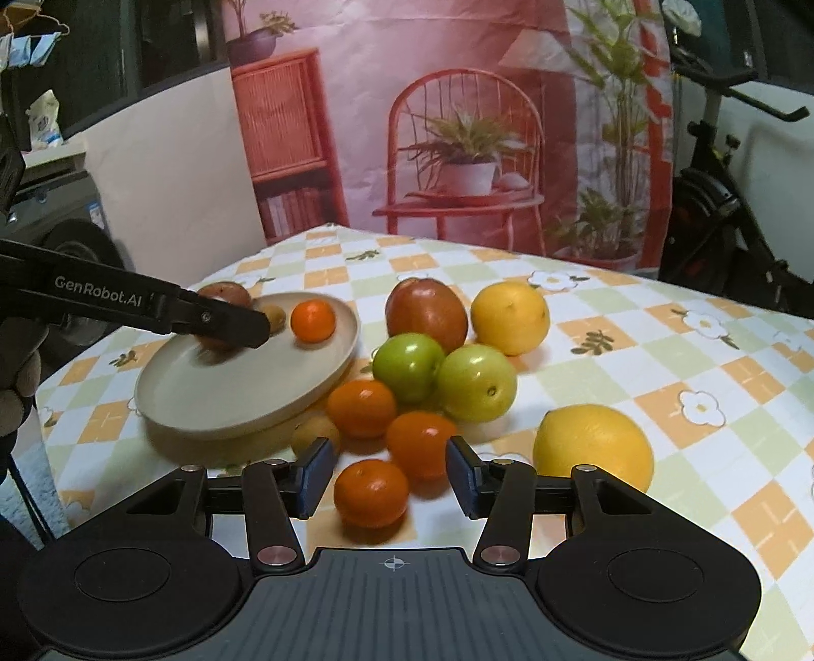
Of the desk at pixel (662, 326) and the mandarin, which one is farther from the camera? The desk
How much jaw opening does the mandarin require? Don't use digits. Thirty-five millimetres
